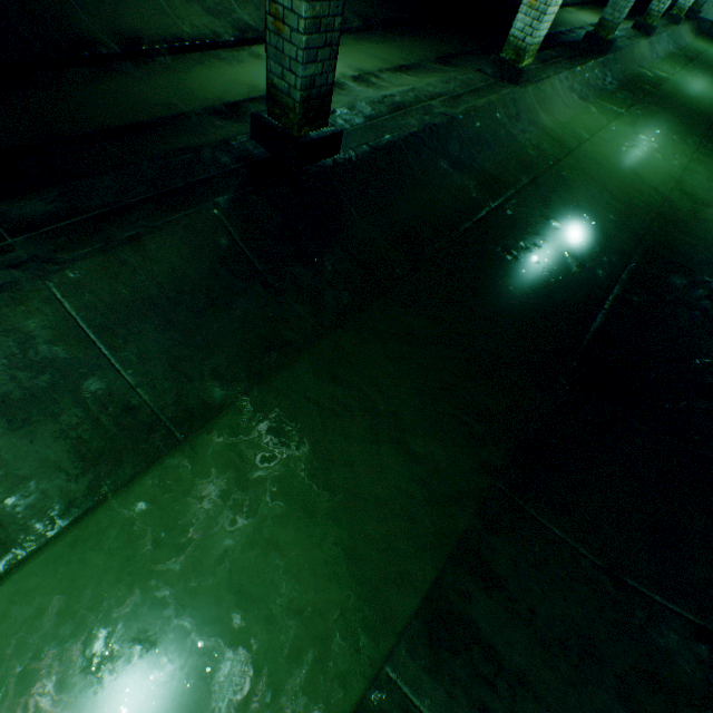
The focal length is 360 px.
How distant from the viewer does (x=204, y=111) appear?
4.29m

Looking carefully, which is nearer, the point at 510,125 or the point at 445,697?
the point at 445,697

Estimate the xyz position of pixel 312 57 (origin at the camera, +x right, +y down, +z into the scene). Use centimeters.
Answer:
(-35, -239, 284)

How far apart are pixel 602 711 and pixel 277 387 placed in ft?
8.22

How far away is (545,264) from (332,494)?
3.62 m

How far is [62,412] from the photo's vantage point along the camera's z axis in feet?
6.86

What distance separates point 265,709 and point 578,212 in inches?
243

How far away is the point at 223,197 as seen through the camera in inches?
117

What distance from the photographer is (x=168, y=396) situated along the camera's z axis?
231 cm

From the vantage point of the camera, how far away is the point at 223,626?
6.07 feet

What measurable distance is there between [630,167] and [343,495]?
7666mm

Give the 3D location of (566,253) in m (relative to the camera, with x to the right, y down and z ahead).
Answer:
(2.60, -1.28, 4.41)

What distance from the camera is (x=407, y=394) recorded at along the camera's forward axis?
284 cm

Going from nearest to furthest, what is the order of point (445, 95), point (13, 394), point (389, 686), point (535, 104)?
point (389, 686) → point (13, 394) → point (445, 95) → point (535, 104)

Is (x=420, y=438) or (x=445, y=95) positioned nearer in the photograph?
(x=420, y=438)

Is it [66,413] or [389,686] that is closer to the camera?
[389,686]

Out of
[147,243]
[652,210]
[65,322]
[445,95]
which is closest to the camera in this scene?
[65,322]

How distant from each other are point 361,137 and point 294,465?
11.8 ft

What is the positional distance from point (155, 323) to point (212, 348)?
409mm

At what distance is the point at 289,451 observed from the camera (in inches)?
94.7

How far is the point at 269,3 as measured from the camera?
270 cm

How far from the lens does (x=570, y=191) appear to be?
538cm

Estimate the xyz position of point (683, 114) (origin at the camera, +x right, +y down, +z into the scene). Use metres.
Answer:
(8.21, -6.09, 8.95)
